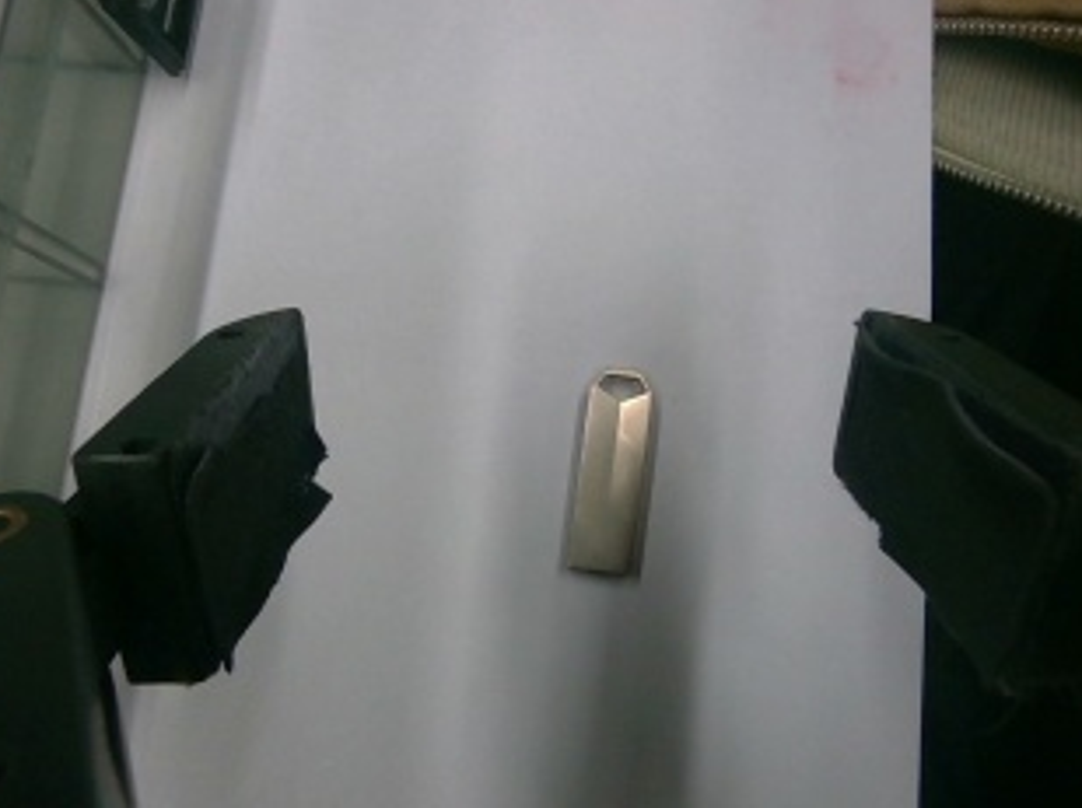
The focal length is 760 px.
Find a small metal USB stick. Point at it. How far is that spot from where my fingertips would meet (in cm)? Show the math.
Where the fingertips would meet: pixel (593, 402), depth ≈ 11.2 cm
Small metal USB stick: pixel (611, 473), depth ≈ 14.4 cm
Forward = object depth - fingertip depth = 14.4 - 11.2 = 3.2 cm
Right of the fingertips ≈ 0.6 cm
Down from the fingertips ≈ 1.4 cm
Straight-line distance = sqrt(forward^2 + right^2 + down^2) = sqrt(3.2^2 + 0.6^2 + 1.4^2) = 3.5 cm
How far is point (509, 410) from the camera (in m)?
0.149
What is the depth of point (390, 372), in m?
0.151
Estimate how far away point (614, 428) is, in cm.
14.6
